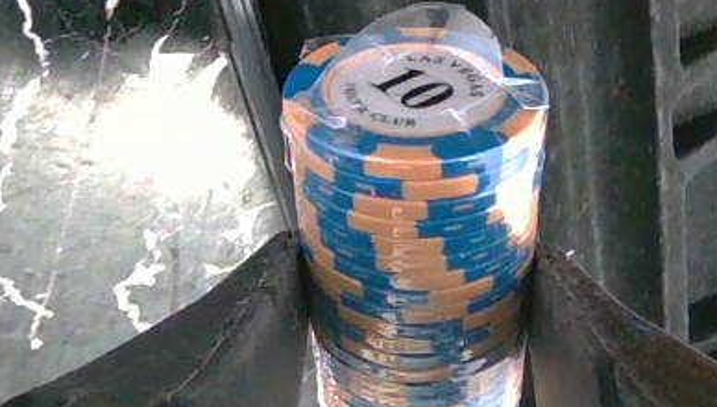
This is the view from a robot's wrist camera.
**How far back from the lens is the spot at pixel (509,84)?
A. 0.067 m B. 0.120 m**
B

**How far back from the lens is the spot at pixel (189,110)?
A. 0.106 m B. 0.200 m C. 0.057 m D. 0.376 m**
B

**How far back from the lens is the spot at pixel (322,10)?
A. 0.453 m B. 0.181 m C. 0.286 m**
B

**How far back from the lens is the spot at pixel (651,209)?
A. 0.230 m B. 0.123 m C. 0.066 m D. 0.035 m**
A

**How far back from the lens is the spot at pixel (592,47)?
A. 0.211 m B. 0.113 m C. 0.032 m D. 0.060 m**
A

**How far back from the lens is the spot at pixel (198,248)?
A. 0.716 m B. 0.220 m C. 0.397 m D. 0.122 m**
B

